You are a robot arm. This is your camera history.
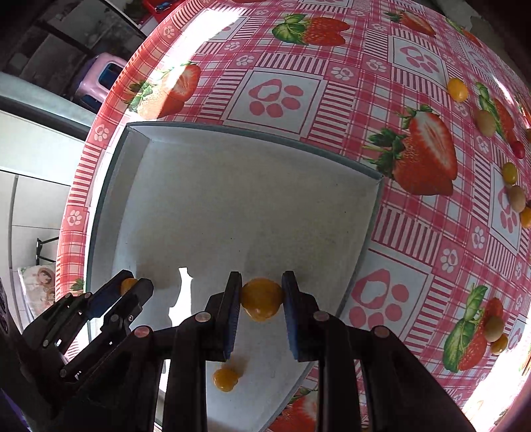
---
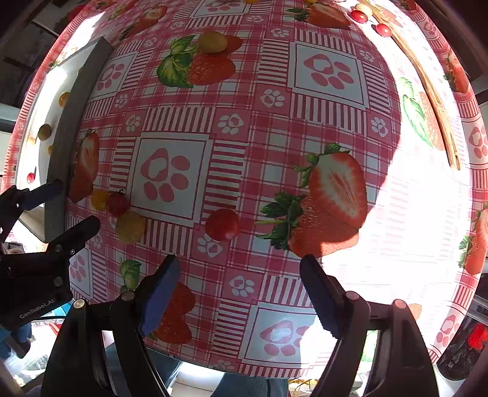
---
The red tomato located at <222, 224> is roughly 0.024 metres across.
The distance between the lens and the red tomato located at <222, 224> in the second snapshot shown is 0.120 metres.
